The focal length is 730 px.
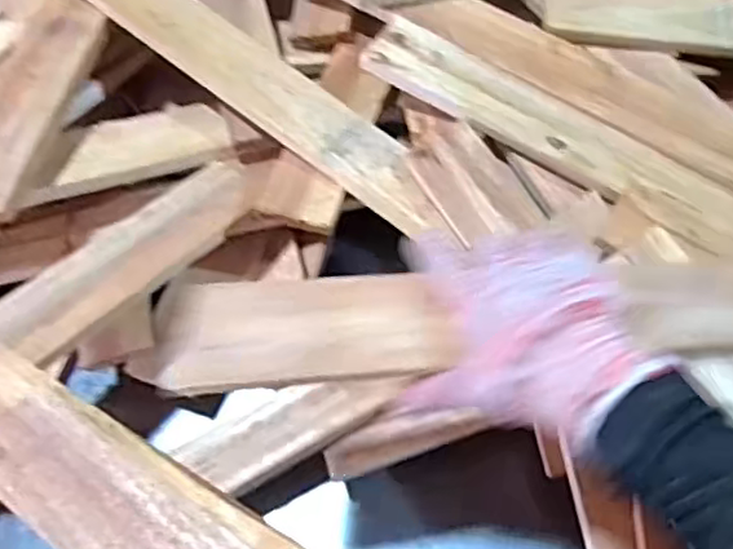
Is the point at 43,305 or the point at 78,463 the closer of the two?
the point at 78,463

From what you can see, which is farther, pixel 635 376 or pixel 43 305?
pixel 43 305

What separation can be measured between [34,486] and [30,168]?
0.816 ft

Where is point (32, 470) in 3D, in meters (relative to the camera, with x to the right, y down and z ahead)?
(-0.190, 0.113, 0.472)

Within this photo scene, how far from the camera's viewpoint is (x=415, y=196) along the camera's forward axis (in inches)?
22.83

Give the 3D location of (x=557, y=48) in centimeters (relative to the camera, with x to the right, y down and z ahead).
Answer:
(17.0, -20.2, 61.8)

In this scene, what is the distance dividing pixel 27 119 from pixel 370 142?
262 millimetres

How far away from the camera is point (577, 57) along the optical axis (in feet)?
2.008

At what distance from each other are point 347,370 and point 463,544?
25.0 cm

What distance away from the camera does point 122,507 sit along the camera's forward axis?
1.494 ft

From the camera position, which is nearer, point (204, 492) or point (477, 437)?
point (204, 492)

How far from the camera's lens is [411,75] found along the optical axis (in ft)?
1.963

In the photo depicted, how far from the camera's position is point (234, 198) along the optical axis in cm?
62.0

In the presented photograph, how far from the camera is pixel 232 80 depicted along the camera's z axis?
620 millimetres

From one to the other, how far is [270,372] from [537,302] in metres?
0.154

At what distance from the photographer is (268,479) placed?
0.571m

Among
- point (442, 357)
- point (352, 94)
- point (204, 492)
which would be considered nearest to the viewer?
point (442, 357)

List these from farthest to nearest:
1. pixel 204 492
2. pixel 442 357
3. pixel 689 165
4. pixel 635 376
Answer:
pixel 689 165 → pixel 204 492 → pixel 442 357 → pixel 635 376

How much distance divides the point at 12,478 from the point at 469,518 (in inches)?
12.78

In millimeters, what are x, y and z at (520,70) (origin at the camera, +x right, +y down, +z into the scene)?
(133, -176, 604)

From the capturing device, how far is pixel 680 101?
1.919ft

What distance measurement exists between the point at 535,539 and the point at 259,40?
0.494 metres

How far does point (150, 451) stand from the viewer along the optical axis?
47.9cm
